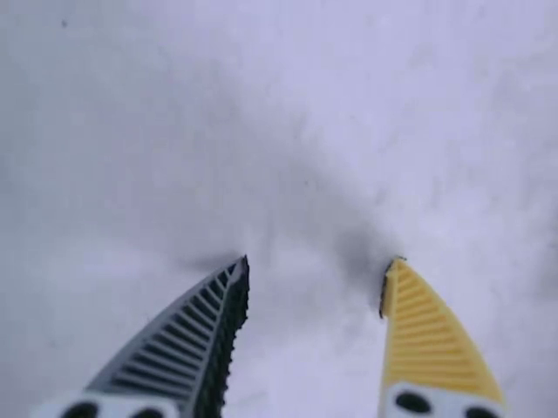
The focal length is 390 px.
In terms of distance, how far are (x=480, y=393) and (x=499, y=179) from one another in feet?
0.22

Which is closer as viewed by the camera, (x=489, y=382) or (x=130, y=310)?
(x=489, y=382)

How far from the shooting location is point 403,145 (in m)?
0.12

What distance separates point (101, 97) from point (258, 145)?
0.05m

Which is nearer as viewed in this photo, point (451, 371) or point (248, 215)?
point (451, 371)

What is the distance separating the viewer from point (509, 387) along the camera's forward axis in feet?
0.46

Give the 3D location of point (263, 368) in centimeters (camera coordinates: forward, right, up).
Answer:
(13.7, -0.6, -5.5)

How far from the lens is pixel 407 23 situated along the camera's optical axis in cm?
10.6

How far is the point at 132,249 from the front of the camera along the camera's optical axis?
0.406 feet

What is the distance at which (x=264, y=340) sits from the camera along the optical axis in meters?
0.13

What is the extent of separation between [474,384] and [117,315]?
106 mm

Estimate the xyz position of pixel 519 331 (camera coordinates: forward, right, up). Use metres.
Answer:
(0.133, 0.081, -0.041)

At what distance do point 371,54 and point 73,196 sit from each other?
96 mm

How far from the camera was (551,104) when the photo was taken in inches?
4.42

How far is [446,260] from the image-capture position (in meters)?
0.13

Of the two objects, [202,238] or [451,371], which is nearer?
[451,371]

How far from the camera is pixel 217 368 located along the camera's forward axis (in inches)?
3.47

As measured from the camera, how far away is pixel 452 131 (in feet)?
0.37

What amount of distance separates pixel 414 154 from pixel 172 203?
0.07 metres

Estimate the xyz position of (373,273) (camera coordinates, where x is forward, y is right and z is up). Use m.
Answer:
(0.127, 0.030, -0.020)

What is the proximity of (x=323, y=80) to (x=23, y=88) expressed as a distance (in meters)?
0.08
